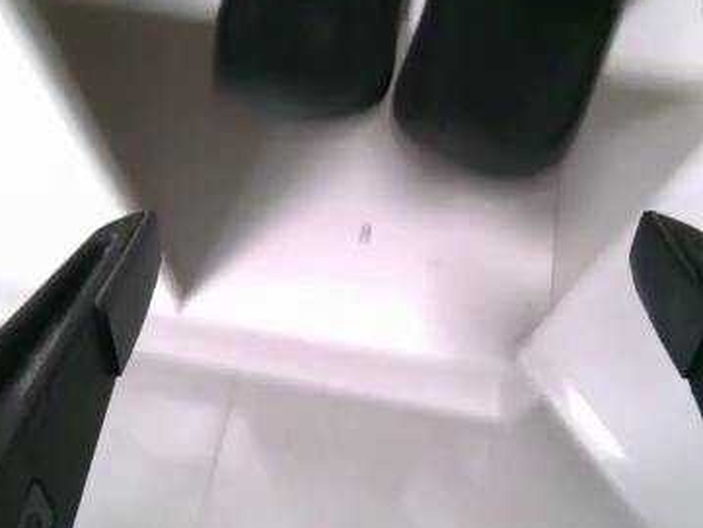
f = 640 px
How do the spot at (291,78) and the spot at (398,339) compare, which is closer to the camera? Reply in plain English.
It looks like the spot at (291,78) is nearer.
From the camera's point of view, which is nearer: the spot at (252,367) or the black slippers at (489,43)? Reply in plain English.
Going with the black slippers at (489,43).
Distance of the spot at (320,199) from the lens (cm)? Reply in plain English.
51cm from the camera.
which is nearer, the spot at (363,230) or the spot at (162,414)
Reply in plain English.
Should be the spot at (363,230).
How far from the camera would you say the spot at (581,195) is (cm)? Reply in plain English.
The depth is 44cm.
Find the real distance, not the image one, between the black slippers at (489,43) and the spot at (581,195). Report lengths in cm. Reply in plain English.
21cm
